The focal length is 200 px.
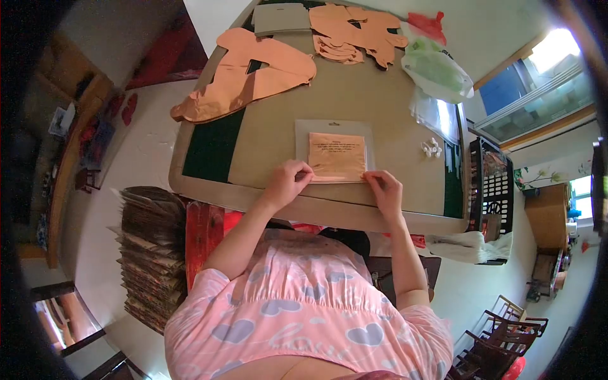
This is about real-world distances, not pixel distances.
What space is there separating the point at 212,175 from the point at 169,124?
110.2 centimetres

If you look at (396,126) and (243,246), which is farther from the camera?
(396,126)

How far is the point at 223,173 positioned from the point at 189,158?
4.44 inches

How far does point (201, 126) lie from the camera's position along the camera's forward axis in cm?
43.9

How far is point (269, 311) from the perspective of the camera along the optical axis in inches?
8.95

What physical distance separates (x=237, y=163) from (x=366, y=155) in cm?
31.3

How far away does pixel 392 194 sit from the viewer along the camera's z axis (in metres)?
0.389

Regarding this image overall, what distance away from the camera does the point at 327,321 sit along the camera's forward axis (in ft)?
0.721

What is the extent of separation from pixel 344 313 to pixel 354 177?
0.311m

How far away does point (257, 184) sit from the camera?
0.433m

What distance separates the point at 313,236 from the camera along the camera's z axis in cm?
57.6

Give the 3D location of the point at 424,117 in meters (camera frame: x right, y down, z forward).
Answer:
(0.365, -0.225, 0.507)

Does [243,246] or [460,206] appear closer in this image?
[243,246]

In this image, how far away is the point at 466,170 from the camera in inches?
19.93

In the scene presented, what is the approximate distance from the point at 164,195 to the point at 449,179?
0.817m

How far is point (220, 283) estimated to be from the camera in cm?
28.1

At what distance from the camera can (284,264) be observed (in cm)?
35.7

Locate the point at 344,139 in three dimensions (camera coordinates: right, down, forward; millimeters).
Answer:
(85, -118, 457)

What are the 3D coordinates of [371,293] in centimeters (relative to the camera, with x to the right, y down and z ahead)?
(10.7, 18.1, 28.9)

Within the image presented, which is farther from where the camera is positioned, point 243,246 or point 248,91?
point 248,91

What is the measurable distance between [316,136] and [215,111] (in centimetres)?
27.6
